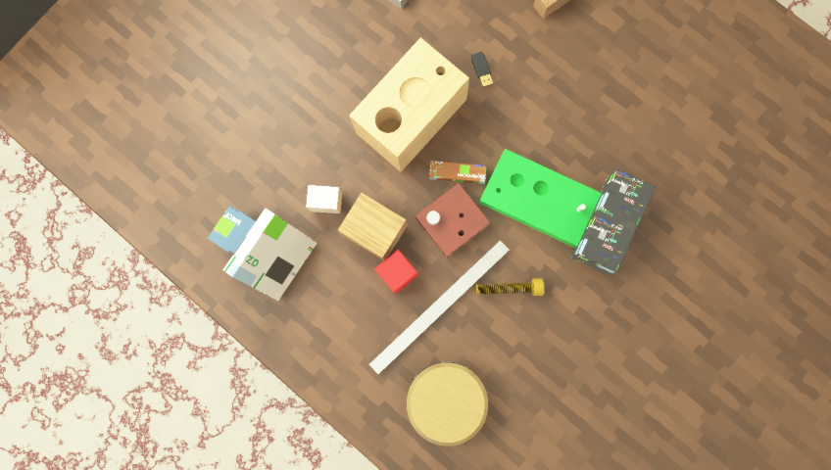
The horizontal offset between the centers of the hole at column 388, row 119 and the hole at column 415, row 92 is 41 millimetres.
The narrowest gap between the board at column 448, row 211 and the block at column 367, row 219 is 12 millimetres.
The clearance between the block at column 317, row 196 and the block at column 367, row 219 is 15 millimetres.
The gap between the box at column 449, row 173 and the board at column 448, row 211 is 4 millimetres.
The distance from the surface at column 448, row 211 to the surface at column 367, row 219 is 90 millimetres.
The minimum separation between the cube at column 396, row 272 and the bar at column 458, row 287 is 34 millimetres.
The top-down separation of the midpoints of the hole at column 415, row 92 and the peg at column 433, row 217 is 127 millimetres.
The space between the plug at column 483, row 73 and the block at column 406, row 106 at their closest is 23 millimetres.
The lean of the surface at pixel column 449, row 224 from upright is 90 degrees.
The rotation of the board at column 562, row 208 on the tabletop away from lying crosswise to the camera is 26 degrees.
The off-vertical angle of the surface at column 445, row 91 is 90 degrees.
